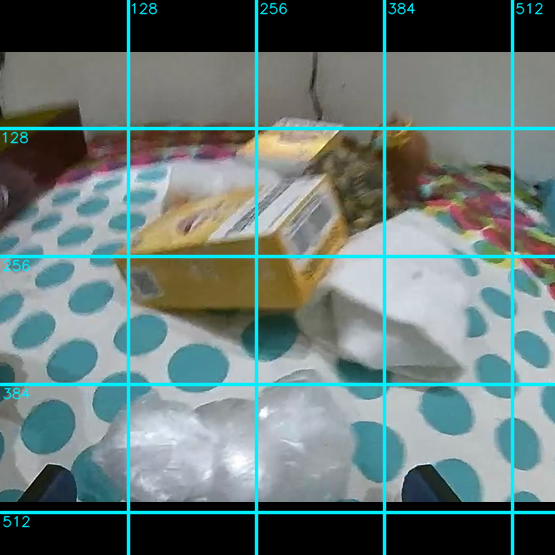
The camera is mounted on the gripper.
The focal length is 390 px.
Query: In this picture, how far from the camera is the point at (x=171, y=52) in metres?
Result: Its depth is about 0.34m.
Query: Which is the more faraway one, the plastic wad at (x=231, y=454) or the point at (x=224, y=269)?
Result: I'd go with the point at (x=224, y=269).
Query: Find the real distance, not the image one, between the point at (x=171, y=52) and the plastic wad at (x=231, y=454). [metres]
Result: About 0.39m, straight-line.
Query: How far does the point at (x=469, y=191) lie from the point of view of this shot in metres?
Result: Around 0.30m.
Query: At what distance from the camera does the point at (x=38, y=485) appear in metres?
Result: The point at (x=38, y=485) sits about 0.07m away.
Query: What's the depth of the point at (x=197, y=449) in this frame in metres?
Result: Looks like 0.09m.
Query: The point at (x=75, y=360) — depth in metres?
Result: Maybe 0.15m.
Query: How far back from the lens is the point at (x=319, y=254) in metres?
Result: Roughly 0.14m.
